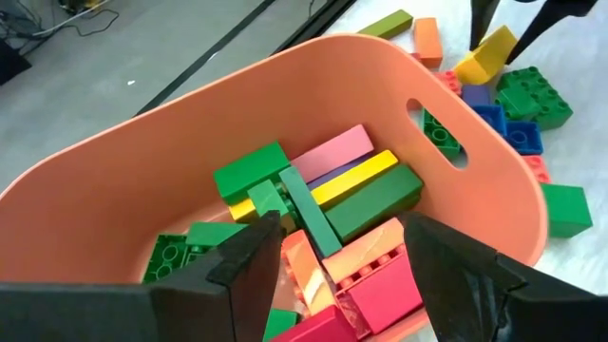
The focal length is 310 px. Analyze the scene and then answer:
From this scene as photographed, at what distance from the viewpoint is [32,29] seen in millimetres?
2199

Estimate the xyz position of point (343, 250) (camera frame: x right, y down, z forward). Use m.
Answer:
(0.026, 0.053, 0.216)

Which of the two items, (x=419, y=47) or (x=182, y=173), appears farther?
(x=419, y=47)

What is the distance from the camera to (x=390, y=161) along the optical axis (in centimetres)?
24.0

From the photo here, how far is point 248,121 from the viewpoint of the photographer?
224 millimetres

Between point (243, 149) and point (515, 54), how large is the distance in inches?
10.70

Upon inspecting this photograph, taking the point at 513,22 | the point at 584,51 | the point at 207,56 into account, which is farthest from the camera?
the point at 207,56

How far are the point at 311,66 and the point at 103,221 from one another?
187 millimetres

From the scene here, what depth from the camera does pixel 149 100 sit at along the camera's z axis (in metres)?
1.703

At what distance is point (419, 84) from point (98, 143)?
0.204m

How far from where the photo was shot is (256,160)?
24.2cm

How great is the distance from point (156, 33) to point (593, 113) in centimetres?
233.3

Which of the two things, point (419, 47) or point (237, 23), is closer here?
point (419, 47)

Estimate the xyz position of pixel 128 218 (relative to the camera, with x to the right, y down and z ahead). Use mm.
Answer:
(-138, 34, 236)

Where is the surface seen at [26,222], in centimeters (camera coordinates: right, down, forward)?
(-16.6, 2.9, 18.0)

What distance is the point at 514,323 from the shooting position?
55 mm

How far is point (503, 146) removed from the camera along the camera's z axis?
0.505ft

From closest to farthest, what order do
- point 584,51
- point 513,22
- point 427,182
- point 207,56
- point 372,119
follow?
point 427,182, point 372,119, point 584,51, point 513,22, point 207,56

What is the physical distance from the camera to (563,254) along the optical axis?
0.233 metres

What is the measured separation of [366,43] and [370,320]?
0.582ft

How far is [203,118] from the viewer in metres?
0.207

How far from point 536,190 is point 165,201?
243 millimetres

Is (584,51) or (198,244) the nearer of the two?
(198,244)
